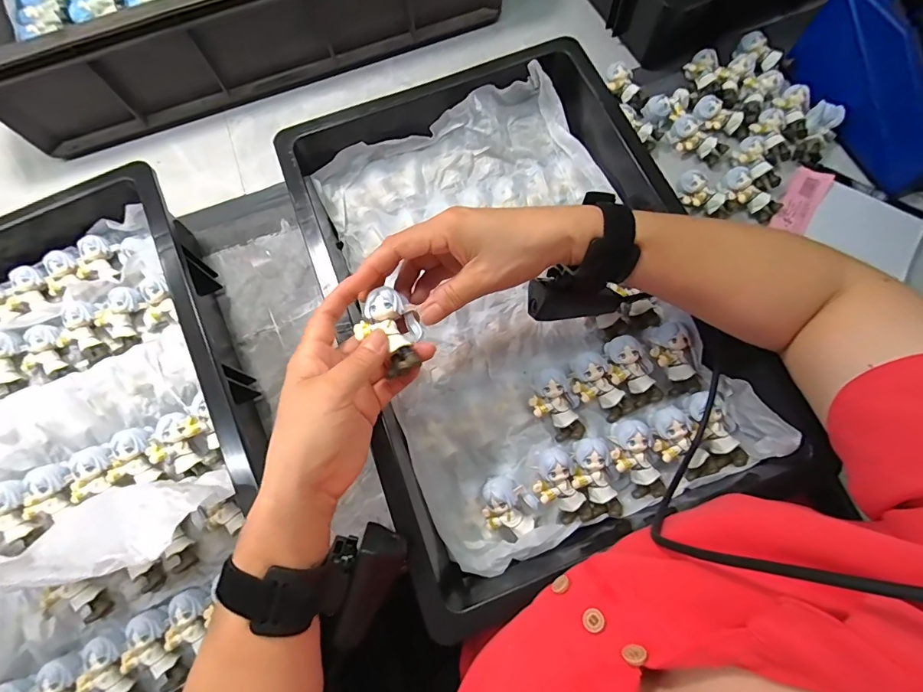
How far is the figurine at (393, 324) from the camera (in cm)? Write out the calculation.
Edge pixels: (364, 301), (420, 365)
Actual size ≈ 5.7 cm
Apparent size = sqrt((420 - 364)^2 + (365 - 301)^2) = 85 px
Focal length ≈ 430 px
Distance = focal length * actual size / apparent size = 430 * 5.7 / 85 = 28.8 cm
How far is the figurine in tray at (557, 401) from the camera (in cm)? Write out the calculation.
Edge pixels: (541, 371), (567, 440)
Actual size ≈ 6.2 cm
Apparent size = sqrt((567 - 541)^2 + (440 - 371)^2) = 74 px
Distance = focal length * actual size / apparent size = 430 * 6.2 / 74 = 36.0 cm
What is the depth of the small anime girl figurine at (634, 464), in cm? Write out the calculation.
Edge pixels: (623, 419), (644, 497)
Actual size ≈ 6.4 cm
Apparent size = sqrt((644 - 623)^2 + (497 - 419)^2) = 81 px
Distance = focal length * actual size / apparent size = 430 * 6.4 / 81 = 34.0 cm
